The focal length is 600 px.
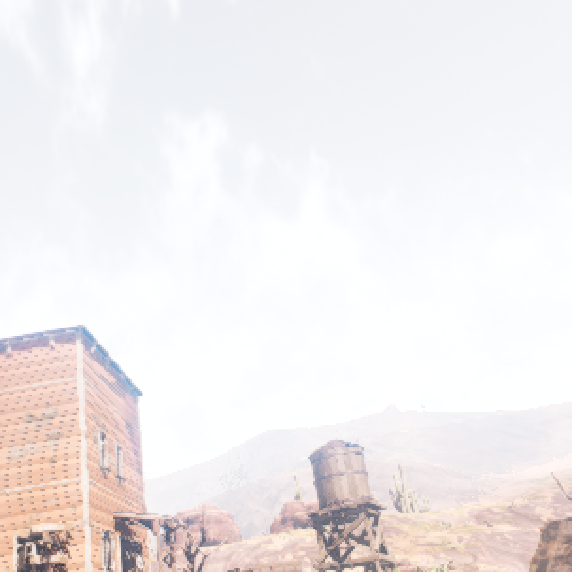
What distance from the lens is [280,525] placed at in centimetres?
4869

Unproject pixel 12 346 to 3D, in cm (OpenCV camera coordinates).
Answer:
(-1104, 255, 2372)

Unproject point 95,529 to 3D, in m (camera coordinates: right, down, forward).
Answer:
(-7.03, 8.99, 20.67)

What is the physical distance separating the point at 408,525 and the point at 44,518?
95.2 ft

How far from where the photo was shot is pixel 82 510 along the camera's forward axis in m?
20.3

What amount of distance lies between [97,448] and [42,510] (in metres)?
3.23

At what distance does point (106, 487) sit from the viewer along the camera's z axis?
22.9 m

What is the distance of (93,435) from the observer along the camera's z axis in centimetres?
2272

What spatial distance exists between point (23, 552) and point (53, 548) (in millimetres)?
1184

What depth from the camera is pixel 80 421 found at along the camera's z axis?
22.0m

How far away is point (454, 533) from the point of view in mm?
38584

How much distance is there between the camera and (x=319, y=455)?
27.2 meters

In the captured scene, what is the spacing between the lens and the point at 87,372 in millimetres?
23717

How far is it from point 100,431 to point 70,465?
2.54m

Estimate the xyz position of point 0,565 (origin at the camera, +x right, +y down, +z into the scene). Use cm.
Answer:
(-1011, 989, 1950)

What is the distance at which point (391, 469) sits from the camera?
249ft
